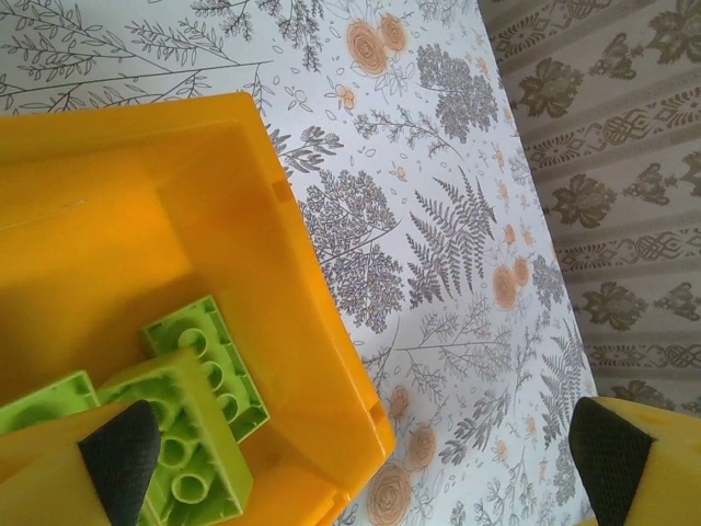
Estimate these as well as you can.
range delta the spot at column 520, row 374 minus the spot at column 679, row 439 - 32.4 centimeters
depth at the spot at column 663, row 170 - 45.1 centimeters
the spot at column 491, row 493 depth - 33.5 centimeters
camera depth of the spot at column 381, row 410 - 16.2 centimeters
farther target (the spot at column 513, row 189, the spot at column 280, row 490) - the spot at column 513, row 189
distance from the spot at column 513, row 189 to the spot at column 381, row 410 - 34.3 centimeters
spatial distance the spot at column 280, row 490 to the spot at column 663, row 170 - 49.1 centimeters
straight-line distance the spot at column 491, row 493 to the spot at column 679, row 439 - 31.2 centimeters
